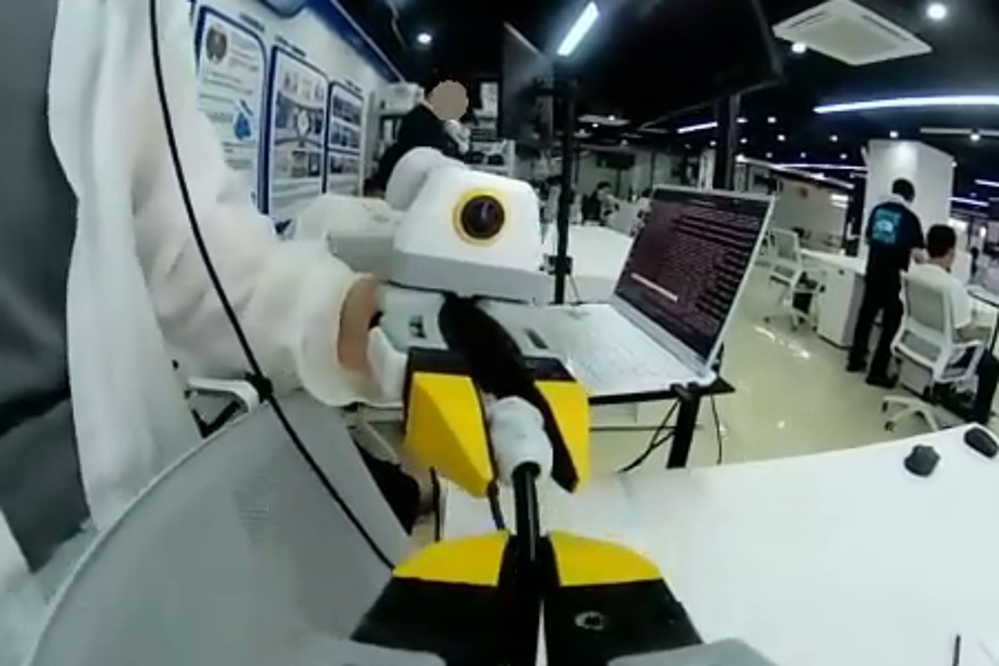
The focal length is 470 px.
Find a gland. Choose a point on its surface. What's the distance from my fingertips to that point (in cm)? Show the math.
Where the fingertips would meet: pixel (547, 540), depth ≈ 12.5 cm
Gland: pixel (518, 440), depth ≈ 14.0 cm
Forward = object depth - fingertip depth = 14.0 - 12.5 = 1.5 cm
Right of the fingertips ≈ -0.9 cm
Down from the fingertips ≈ -2.7 cm
Distance = √(forward² + right² + down²) = √(1.5² + (-0.9)² + (-2.7)²) = 3.2 cm
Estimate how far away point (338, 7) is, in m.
2.667
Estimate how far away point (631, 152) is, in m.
4.620
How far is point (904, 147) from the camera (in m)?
4.355
